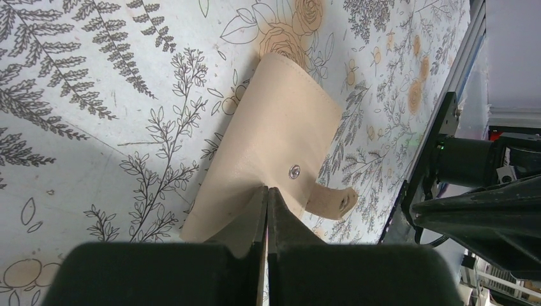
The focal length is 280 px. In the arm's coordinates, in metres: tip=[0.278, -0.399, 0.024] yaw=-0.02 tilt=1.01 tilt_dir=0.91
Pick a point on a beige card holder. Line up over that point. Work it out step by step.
Beige card holder: pixel (277, 140)
Spot straight below the gripper: (248, 185)
Error right in the picture ≈ 0.006 m
Error up in the picture ≈ 0.027 m
Picture right, in the arm's axes = (cos(yaw), sin(yaw)) = (cos(-0.02), sin(-0.02)) = (1.000, -0.020)
Picture up, in the arm's axes = (-sin(yaw), cos(yaw)) = (0.020, 1.000)
Move = error right × picture right + error up × picture up = 0.006 × (1.000, -0.020) + 0.027 × (0.020, 1.000) = (0.007, 0.027) m
New position = tip + move = (0.278, -0.399) + (0.007, 0.027) = (0.285, -0.372) m
Distance to move = √(0.007² + 0.027²) = 0.028 m
Lined up to begin with (within 0.02 m)? 0.028 ≥ 0.02, so no
